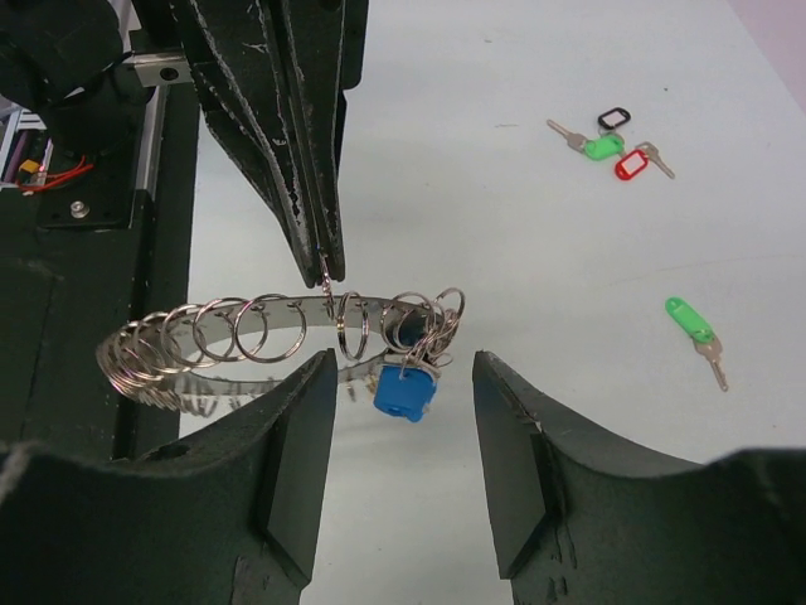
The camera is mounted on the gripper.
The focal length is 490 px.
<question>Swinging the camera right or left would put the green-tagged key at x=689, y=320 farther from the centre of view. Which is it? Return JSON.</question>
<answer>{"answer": "left"}</answer>
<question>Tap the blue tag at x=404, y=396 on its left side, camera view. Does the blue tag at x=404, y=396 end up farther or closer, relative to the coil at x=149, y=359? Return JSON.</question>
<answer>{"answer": "farther"}</answer>
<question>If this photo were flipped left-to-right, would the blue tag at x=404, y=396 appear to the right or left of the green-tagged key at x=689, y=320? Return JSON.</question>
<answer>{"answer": "right"}</answer>
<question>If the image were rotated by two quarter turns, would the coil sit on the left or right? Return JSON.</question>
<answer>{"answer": "right"}</answer>
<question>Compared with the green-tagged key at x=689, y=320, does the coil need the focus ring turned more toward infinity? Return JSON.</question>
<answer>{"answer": "no"}</answer>
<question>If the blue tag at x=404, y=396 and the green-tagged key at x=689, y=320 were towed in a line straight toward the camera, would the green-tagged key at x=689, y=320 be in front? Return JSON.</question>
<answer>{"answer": "no"}</answer>
